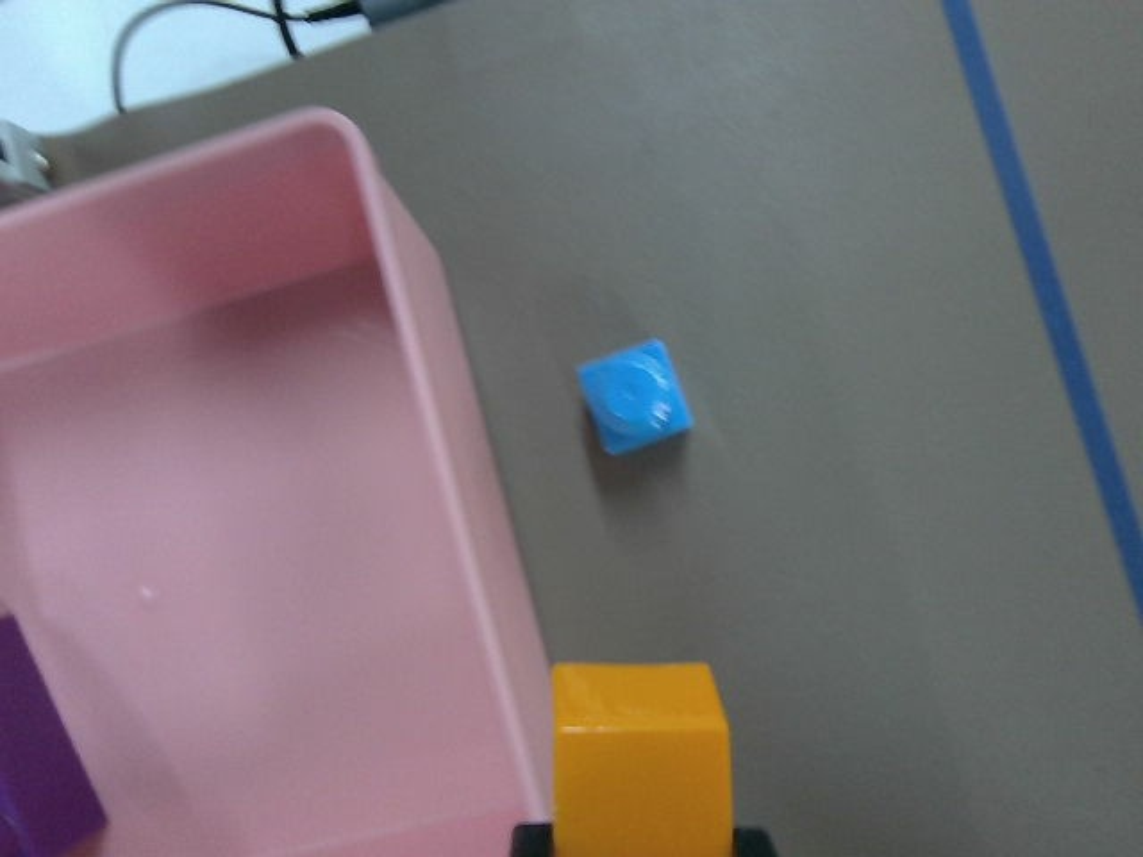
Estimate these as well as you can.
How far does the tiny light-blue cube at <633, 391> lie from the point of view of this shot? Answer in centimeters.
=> 31.2 cm.
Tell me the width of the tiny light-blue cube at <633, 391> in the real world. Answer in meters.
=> 0.034 m.
